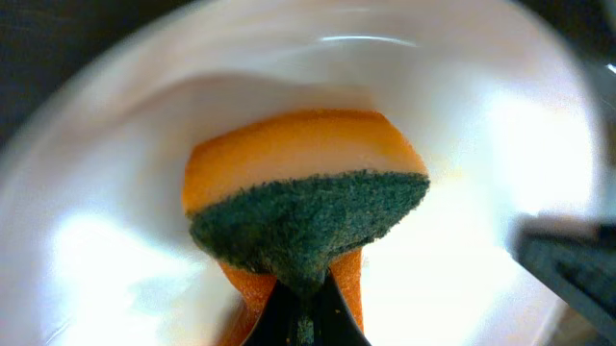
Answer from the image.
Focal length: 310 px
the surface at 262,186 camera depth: 8.6 centimeters
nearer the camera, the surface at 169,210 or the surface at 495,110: The surface at 169,210
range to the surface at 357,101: 9.5 centimeters
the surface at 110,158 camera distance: 7.9 centimeters
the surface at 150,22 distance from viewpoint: 7.2 centimeters
